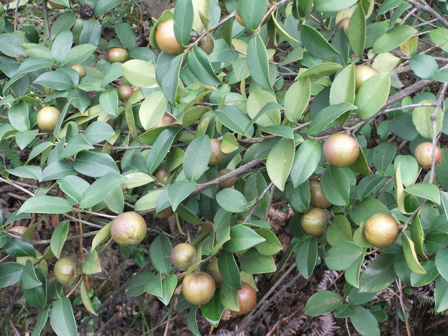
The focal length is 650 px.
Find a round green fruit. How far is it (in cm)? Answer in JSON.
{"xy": [128, 229], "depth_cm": 62.1}
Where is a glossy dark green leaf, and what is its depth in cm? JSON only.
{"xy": [63, 318], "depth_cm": 69.0}
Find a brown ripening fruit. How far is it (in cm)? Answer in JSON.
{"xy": [341, 149], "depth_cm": 57.9}
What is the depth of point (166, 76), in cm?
58.9
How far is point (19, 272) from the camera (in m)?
0.717
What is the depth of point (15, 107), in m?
0.772
